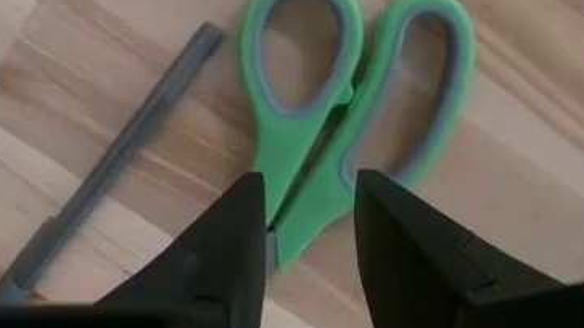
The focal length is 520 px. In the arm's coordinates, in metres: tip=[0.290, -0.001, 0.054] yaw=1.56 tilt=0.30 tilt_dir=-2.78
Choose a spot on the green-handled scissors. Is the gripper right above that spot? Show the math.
Green-handled scissors: at (303, 213)
Spot straight below the gripper: (309, 146)
Offset right in the picture ≈ -0.002 m
Offset up in the picture ≈ -0.023 m
Picture right, in the arm's axes = (cos(yaw), sin(yaw)) = (cos(1.56), sin(1.56)) = (0.011, 1.000)
Picture up, in the arm's axes = (-sin(yaw), cos(yaw)) = (-1.000, 0.011)
Move = offset right * picture right + offset up * picture up = -0.002 * (0.011, 1.000) + (-0.023) * (-1.000, 0.011) = (0.023, -0.002) m
Goal = tip + move = (0.290, -0.001) + (0.023, -0.002) = (0.313, -0.003) m
Length of the move = sqrt(0.023^2 + (-0.002)^2) = 0.023 m
Lined up (within 0.02 m)? 0.023 >= 0.02, so no
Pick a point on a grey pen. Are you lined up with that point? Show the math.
Grey pen: at (52, 235)
Spot straight below the gripper: (309, 146)
Offset right in the picture ≈ -0.089 m
Offset up in the picture ≈ -0.034 m
Picture right, in the arm's axes = (cos(yaw), sin(yaw)) = (cos(1.56), sin(1.56)) = (0.011, 1.000)
Picture up, in the arm's axes = (-sin(yaw), cos(yaw)) = (-1.000, 0.011)
Move = offset right * picture right + offset up * picture up = -0.089 * (0.011, 1.000) + (-0.034) * (-1.000, 0.011) = (0.033, -0.089) m
Goal = tip + move = (0.290, -0.001) + (0.033, -0.089) = (0.323, -0.090) m
Length of the move = sqrt(0.033^2 + (-0.089)^2) = 0.095 m
Lined up (within 0.02 m)? 0.095 >= 0.02, so no
